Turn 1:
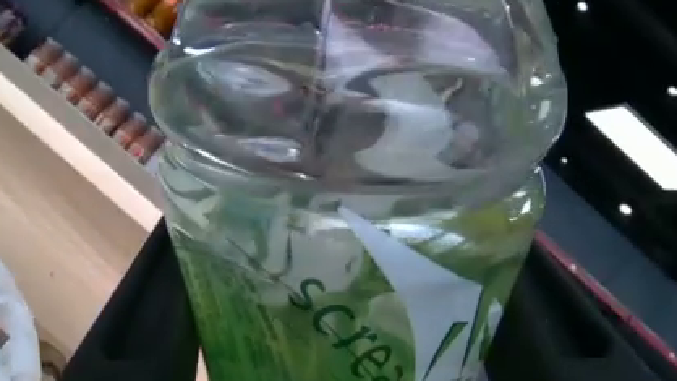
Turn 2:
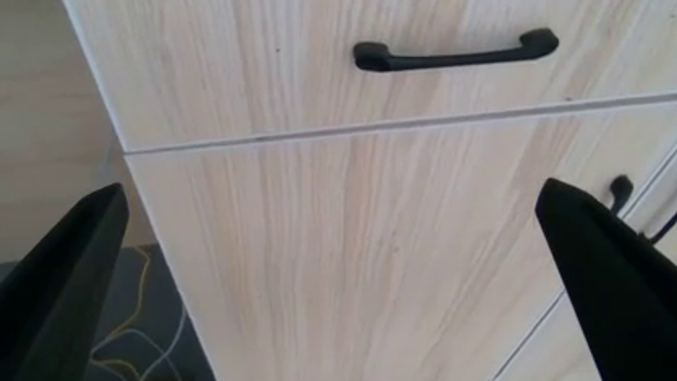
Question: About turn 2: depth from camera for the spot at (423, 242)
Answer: 57.6 centimeters

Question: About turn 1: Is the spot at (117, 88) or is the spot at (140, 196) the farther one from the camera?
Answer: the spot at (117, 88)

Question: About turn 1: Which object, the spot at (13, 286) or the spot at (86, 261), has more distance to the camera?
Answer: the spot at (86, 261)

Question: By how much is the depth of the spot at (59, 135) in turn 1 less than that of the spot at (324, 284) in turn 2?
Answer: 21.6 centimeters

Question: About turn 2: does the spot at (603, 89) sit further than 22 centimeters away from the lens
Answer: yes

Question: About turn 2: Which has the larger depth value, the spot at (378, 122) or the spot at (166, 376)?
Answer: the spot at (166, 376)

